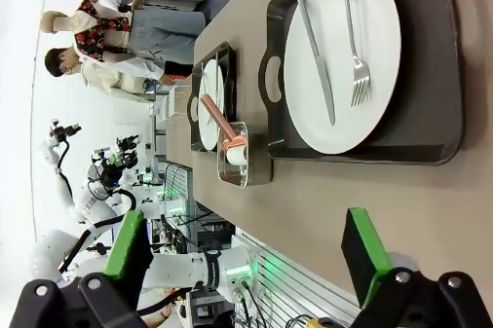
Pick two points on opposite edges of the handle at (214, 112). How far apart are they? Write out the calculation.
Real span: about 10.9 cm
Opposite edges: (203, 96), (233, 139)
Span in pixels = sqrt((233 - 203)^2 + (139 - 96)^2) = 52 px
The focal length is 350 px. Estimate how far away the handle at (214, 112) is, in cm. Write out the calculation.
Distance from the camera = focal length * real span / span in pixels = 350 * 10.9 / 52 = 73.4 cm
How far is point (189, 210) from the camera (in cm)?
212.8
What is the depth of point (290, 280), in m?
0.865
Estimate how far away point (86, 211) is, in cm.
119.0
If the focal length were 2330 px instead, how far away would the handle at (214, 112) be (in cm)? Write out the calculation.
Distance from the camera = focal length * real span / span in pixels = 2330 * 10.9 / 52 = 488.4 cm
